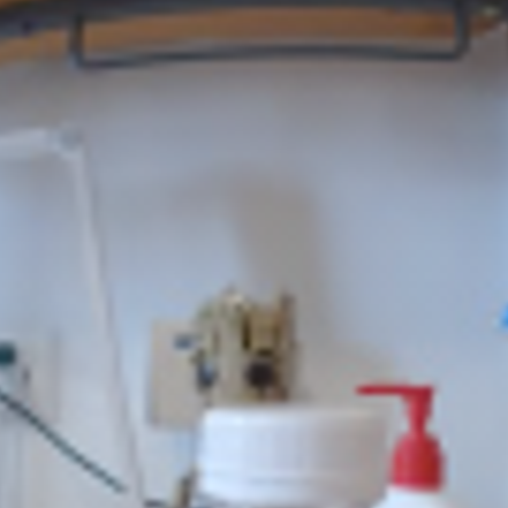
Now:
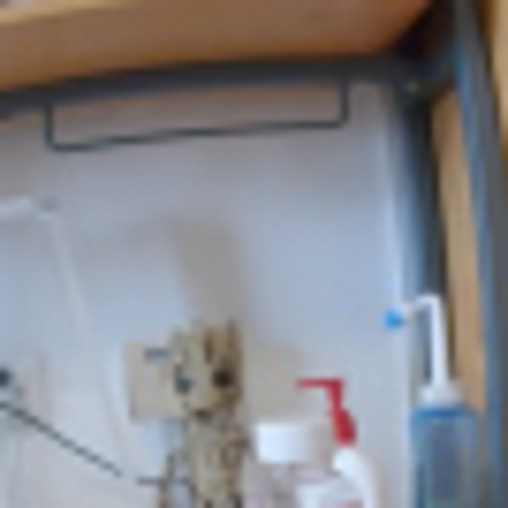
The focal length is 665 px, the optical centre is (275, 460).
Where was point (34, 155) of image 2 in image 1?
[75, 90]
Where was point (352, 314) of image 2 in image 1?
[461, 318]
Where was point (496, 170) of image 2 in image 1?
out of view
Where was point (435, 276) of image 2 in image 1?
out of view
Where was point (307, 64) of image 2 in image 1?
out of view
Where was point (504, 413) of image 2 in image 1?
out of view
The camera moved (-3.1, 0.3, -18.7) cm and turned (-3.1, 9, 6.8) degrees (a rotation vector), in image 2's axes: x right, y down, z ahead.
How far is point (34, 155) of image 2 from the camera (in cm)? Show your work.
Match in image 1: (75, 90)
Lens distortion: too large to triangulate
Estimated depth ≈ 65.2 cm
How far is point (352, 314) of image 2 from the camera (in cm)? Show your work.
Match in image 1: (461, 318)
Lens distortion: too large to triangulate
Estimated depth ≈ 72.5 cm
